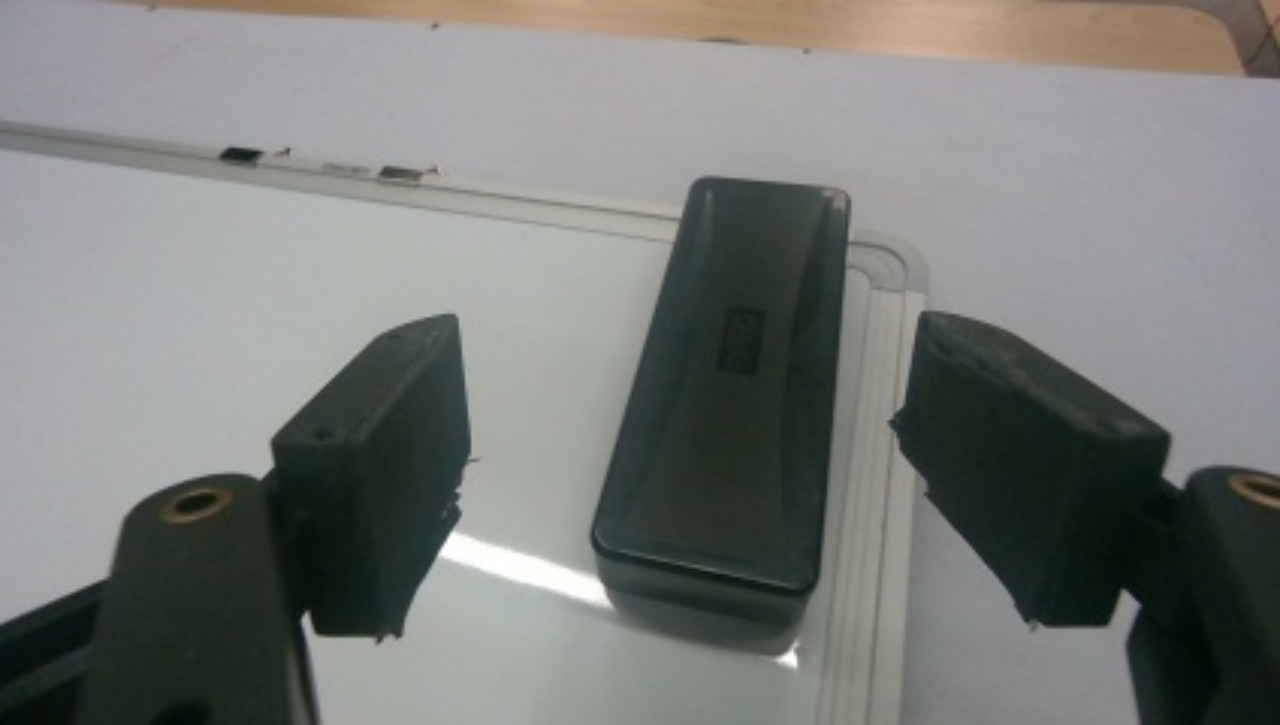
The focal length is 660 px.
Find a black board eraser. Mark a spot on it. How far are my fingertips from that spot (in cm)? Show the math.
Where the fingertips would meet: pixel (690, 400), depth ≈ 11.2 cm
Black board eraser: pixel (713, 496), depth ≈ 14.7 cm
Ahead = object depth - fingertip depth = 14.7 - 11.2 = 3.5 cm
Right of the fingertips ≈ 0.8 cm
Down from the fingertips ≈ 2.4 cm
Straight-line distance = sqrt(ahead^2 + right^2 + down^2) = sqrt(3.5^2 + 0.8^2 + 2.4^2) = 4.3 cm
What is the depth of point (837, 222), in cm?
19.3
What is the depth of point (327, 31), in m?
0.368
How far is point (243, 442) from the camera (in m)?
0.203
